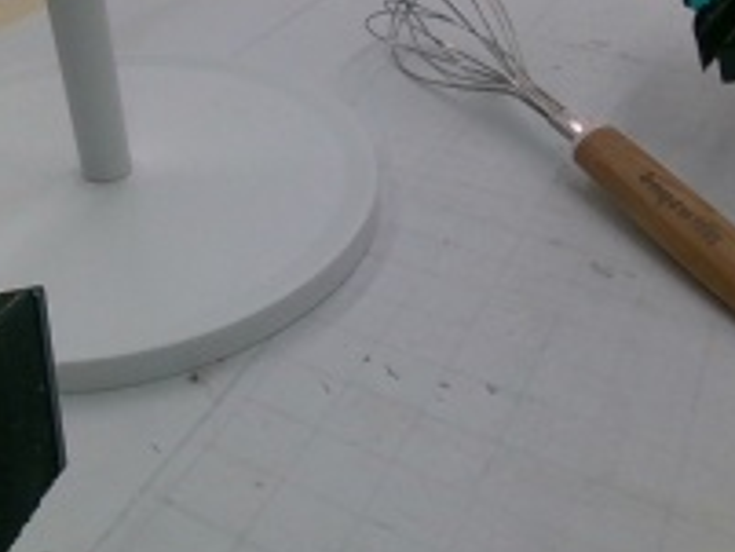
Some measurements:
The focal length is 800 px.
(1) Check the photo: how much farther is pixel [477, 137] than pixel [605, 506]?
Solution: approximately 14.7 cm
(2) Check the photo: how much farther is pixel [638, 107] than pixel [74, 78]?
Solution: approximately 11.0 cm
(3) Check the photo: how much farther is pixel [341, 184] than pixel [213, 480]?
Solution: approximately 9.3 cm
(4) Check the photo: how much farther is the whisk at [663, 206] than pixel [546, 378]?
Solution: approximately 4.1 cm
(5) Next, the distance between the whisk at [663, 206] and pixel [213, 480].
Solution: approximately 18.3 cm
